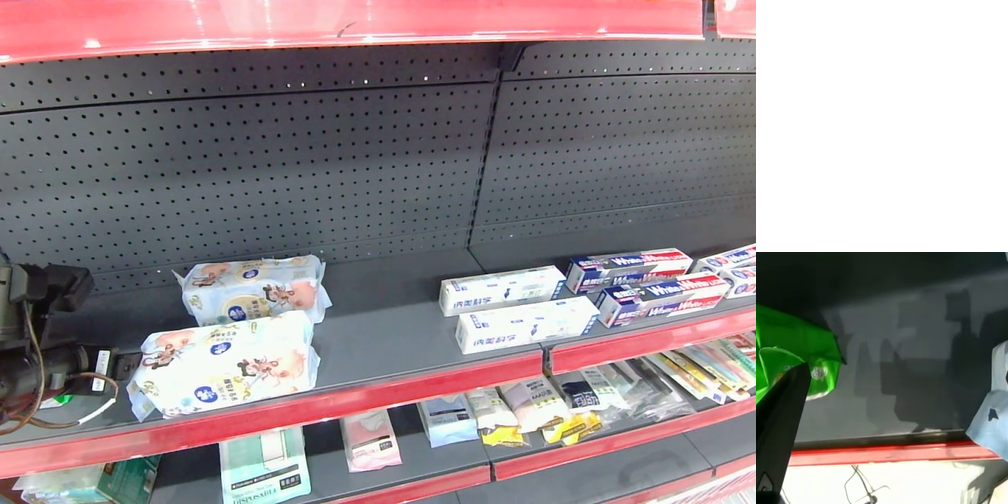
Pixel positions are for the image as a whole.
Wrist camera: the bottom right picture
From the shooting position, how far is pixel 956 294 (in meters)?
0.224

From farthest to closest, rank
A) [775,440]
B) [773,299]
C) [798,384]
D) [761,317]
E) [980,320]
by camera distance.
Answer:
[773,299], [980,320], [761,317], [798,384], [775,440]

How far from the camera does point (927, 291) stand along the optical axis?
0.232 meters

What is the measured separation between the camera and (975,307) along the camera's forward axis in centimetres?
21.9

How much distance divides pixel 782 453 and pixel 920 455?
0.145m

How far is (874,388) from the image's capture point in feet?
0.767

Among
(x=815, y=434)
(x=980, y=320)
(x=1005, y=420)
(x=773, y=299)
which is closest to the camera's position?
(x=1005, y=420)

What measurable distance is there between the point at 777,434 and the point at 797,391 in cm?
2.5

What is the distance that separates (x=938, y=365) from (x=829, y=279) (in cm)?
14.2

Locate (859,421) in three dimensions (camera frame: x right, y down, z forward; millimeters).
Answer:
(-19, 40, 233)

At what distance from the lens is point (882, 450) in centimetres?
22.6

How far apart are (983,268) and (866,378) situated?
14.0 centimetres

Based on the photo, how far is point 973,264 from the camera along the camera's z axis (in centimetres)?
22.3

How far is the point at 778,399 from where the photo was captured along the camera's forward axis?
0.336 feet

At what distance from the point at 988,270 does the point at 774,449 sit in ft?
0.713

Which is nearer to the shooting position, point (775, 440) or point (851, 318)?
point (775, 440)

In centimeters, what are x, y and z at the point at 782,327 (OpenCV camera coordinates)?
(-6.6, -3.4, 17.6)

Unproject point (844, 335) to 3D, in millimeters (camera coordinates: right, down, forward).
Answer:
(-36, -40, 251)

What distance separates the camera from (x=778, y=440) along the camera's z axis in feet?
0.310

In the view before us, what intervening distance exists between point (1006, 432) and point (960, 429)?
0.072m

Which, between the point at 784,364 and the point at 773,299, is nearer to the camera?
the point at 784,364

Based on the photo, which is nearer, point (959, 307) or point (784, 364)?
point (784, 364)

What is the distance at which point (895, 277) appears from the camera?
243 millimetres
